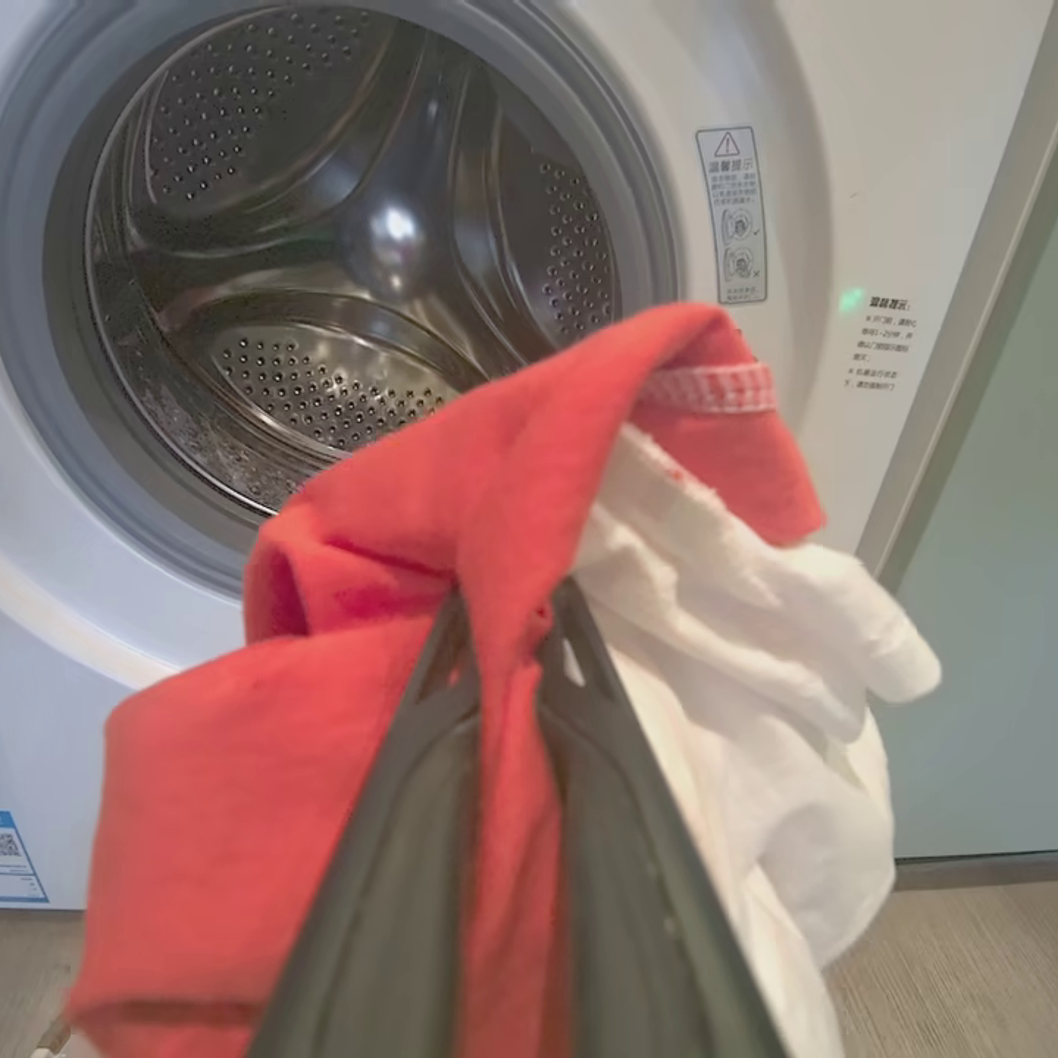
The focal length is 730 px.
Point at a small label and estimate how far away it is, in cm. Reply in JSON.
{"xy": [726, 144], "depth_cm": 32.7}
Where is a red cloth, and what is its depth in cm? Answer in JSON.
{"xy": [453, 504], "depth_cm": 10.1}
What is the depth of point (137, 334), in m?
0.369
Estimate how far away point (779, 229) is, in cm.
34.6
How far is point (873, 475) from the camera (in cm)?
40.2
